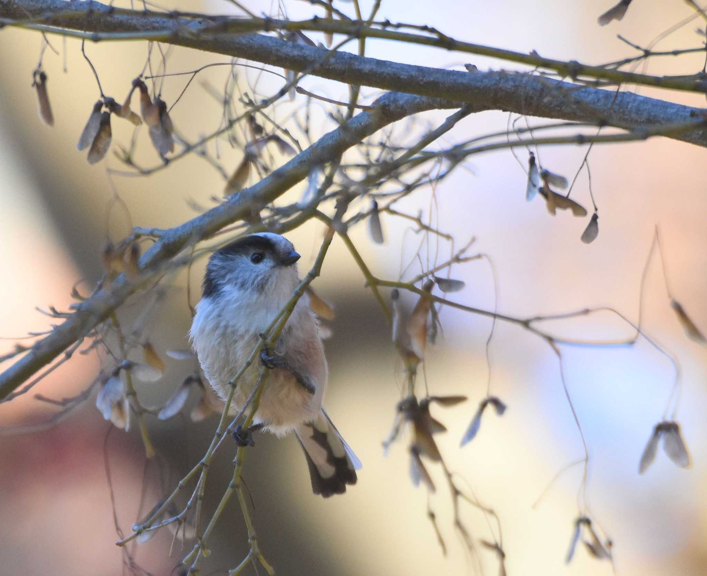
Q: Need depth of the point at (190, 125) from the camera. I need it in mm. Roughly is fine. Spell it out.
A: Five hundred millimetres
Q: The small bird at (291, 361) is it farther from camera than the point at (0, 39)? (Y/N)
A: N
Q: Say whether the point at (363, 67) is located less than 500 millimetres from the camera that shot this. (Y/N)
A: Y
Q: What depth does the camera see the point at (7, 105) at? I need it in mm. Roughly is fine. Spell it out.
A: Four hundred eighty-four millimetres
Q: If you measured straight from the small bird at (291, 361) to the point at (7, 105) with a ruler, what would you get? I need it in mm. Roughly is fine. Spell it out.
A: Two hundred six millimetres
